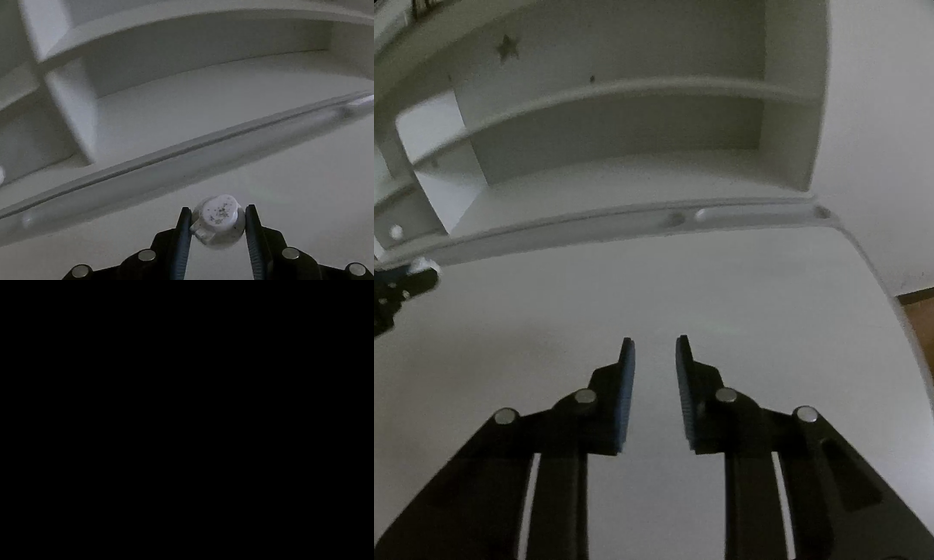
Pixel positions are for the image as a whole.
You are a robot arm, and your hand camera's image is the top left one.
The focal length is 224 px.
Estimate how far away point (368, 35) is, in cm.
29.4
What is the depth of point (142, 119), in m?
0.258
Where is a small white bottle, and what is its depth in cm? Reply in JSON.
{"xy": [217, 226], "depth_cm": 10.3}
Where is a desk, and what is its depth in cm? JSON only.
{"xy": [342, 212], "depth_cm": 16.7}
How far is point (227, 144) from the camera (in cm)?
22.5
